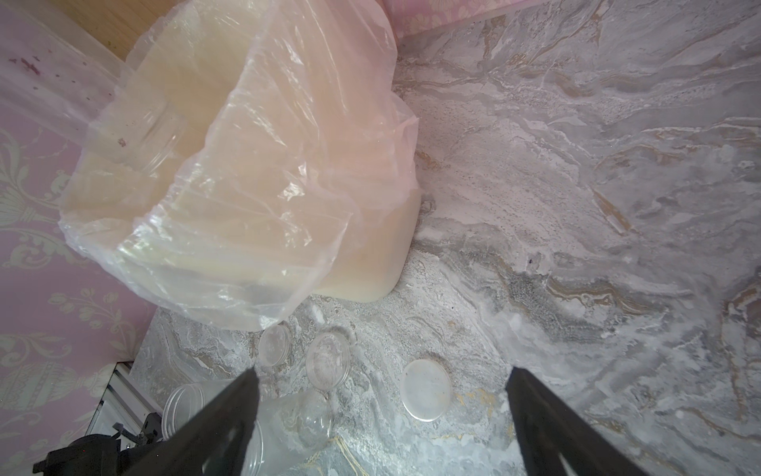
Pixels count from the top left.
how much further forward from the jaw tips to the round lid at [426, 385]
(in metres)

0.131 m.

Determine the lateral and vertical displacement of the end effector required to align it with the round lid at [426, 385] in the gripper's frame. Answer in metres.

Right: 0.049 m; down: 0.182 m.

